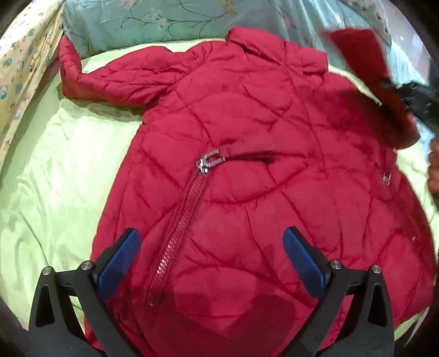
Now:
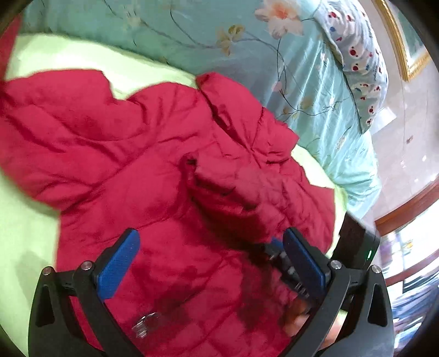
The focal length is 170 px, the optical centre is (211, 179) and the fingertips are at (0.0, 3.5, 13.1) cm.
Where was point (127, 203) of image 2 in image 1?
[193, 86]
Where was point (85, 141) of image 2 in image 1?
[158, 71]
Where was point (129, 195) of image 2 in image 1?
[192, 83]
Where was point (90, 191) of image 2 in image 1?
[166, 87]
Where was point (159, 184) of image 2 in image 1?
[214, 76]
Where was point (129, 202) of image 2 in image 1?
[194, 86]
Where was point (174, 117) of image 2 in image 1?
[214, 51]
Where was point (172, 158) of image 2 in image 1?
[220, 66]
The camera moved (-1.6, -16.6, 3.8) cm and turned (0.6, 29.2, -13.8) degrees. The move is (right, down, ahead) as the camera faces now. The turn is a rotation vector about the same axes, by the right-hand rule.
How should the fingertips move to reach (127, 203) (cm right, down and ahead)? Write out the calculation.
Match in image 1: (193, 86)
Lens distortion: too large to triangulate
Depth ≈ 14.5 cm
Right of the camera ≈ -7.9 cm
Down from the camera ≈ 2.2 cm
From the fingertips = (right, down, depth) − fingertips = (-7.9, 2.2, 14.5) − (0.0, 3.5, 13.1) = (-7.9, -1.3, 1.4) cm
Between the fingers? no
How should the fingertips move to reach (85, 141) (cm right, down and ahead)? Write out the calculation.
Match in image 1: (158, 71)
Lens distortion: too large to triangulate
Depth ≈ 13.1 cm
Right of the camera ≈ -12.5 cm
Down from the camera ≈ -3.8 cm
From the fingertips = (right, down, depth) − fingertips = (-12.5, -3.8, 13.1) − (0.0, 3.5, 13.1) = (-12.5, -7.3, 0.0) cm
Between the fingers? no
